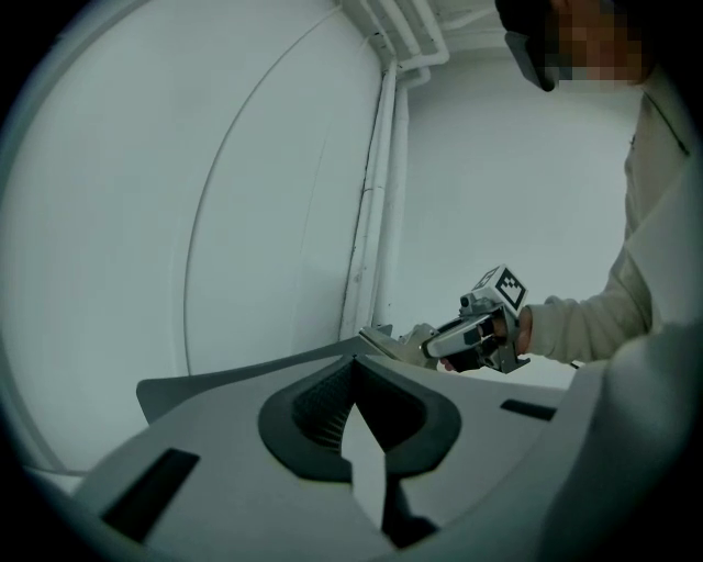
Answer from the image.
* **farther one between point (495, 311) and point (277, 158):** point (277, 158)
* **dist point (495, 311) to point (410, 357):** 0.155 m
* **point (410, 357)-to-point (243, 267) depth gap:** 0.194 m
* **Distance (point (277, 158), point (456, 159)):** 1.308 m
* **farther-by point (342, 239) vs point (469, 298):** 0.472 m
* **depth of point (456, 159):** 1.000 m
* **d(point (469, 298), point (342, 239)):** 0.588 m
